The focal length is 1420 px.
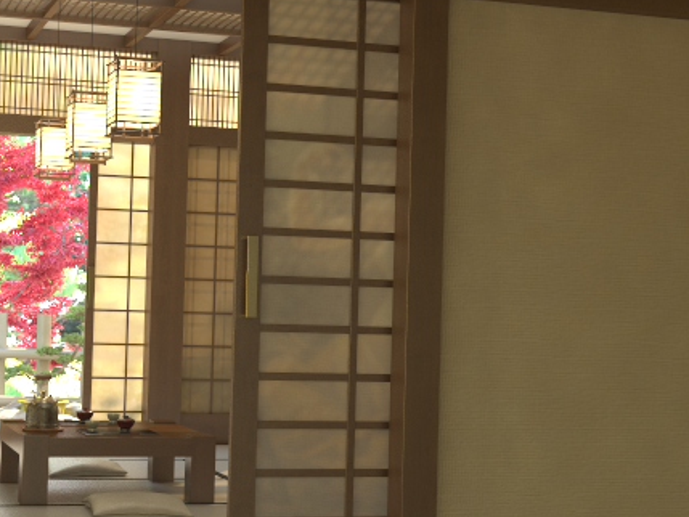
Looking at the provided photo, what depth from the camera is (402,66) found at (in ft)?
17.9

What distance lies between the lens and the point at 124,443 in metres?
7.19

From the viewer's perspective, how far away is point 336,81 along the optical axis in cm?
543

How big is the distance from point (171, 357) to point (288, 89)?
5.34m

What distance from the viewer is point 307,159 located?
538cm

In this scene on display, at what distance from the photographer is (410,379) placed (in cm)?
531

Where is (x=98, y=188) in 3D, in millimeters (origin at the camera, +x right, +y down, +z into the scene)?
(-1821, -518, 10455)

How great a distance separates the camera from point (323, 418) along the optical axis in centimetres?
538

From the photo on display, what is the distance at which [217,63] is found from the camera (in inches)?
421

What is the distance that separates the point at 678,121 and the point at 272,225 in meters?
1.72

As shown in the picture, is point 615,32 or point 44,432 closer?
point 615,32

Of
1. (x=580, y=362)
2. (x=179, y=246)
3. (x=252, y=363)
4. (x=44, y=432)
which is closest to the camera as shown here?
(x=252, y=363)

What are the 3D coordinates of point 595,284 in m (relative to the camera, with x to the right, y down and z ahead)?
(0.97, 0.10, 5.65)

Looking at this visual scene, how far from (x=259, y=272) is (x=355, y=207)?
0.46 m

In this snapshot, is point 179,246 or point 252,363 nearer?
point 252,363

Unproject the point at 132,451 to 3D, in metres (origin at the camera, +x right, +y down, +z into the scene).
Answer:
(-1.08, 0.99, 7.20)

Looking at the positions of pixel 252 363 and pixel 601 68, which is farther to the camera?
pixel 601 68

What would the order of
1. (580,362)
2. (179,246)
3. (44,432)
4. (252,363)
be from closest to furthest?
(252,363)
(580,362)
(44,432)
(179,246)

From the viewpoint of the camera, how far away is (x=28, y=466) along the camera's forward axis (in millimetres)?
7011

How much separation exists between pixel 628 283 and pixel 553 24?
3.46ft

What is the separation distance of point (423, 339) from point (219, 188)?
5535mm

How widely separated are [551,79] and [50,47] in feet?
18.2

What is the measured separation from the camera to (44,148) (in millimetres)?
8684
